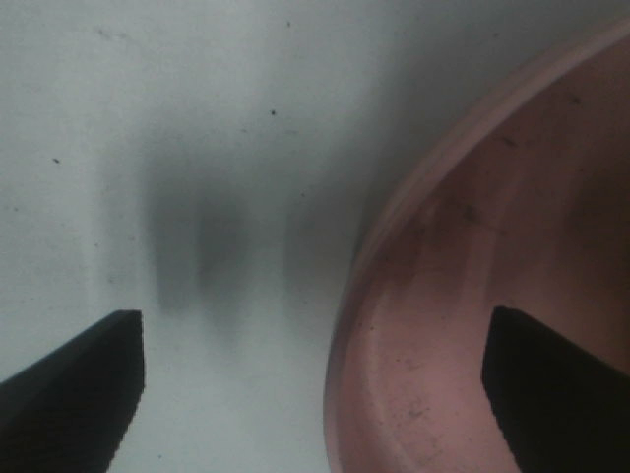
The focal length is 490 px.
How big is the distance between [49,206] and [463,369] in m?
0.127

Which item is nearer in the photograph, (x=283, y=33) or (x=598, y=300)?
(x=283, y=33)

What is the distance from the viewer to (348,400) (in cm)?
14.6

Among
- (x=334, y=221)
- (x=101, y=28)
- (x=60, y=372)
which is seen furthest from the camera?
(x=334, y=221)

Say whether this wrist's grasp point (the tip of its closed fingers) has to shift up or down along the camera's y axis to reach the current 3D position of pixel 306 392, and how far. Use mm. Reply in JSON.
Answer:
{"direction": "down", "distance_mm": 24}

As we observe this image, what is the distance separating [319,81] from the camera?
0.123 metres

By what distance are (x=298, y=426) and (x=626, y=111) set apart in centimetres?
13.1

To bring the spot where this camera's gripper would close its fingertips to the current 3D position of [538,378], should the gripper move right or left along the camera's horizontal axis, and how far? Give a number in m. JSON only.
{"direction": "right", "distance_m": 0.044}

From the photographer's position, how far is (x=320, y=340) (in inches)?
5.87

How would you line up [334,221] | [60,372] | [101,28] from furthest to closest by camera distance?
[334,221], [101,28], [60,372]

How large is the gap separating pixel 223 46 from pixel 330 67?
1.03 inches

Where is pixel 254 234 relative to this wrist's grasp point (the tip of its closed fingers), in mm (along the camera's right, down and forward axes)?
(-17, -27, 15)

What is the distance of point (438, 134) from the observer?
13.0 cm

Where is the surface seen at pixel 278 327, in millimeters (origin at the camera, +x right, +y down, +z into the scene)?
(-11, 33, 146)

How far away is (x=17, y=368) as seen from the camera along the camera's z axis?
5.65 inches

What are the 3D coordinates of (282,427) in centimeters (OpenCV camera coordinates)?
(-1.1, 6.7, 15.9)

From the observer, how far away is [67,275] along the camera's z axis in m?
0.135

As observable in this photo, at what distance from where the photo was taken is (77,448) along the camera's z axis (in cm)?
8.9

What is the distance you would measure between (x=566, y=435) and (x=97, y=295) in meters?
0.118

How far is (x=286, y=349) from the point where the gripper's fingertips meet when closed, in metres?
0.031

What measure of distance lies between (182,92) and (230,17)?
0.021m

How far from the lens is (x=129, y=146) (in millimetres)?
125

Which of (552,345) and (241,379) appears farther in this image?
(241,379)

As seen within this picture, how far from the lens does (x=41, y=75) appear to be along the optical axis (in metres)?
0.117

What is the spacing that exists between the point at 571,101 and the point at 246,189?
0.086 metres

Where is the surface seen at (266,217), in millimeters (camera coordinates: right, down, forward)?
(-13, 0, 134)

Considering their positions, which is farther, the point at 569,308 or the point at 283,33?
the point at 569,308
